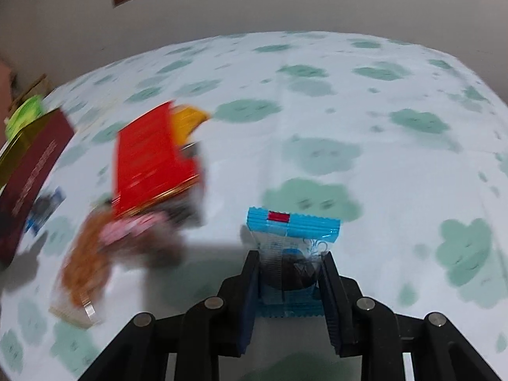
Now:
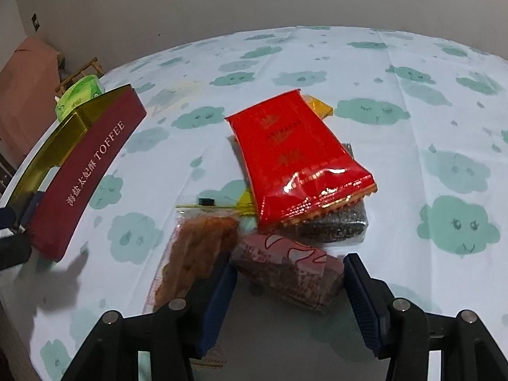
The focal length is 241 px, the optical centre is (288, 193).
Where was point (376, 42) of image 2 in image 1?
[281, 44]
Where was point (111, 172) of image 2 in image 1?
[46, 185]
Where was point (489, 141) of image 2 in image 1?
[371, 123]
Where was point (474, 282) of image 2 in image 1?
hidden
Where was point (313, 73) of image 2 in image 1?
[209, 82]
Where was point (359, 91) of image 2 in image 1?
[242, 93]
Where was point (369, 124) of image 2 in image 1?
[239, 122]
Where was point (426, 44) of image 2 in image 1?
[336, 40]
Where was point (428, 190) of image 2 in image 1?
[277, 175]
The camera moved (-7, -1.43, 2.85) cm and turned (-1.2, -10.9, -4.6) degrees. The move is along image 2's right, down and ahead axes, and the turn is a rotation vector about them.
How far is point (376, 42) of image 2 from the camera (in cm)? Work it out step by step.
Same point in image 1: (281, 44)
Lens distortion: too large to triangulate
Depth by eye ~ 33.9 cm
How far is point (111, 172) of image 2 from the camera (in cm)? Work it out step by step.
Same point in image 1: (46, 185)
Lens distortion: too large to triangulate
Depth by eye ~ 21.4 cm
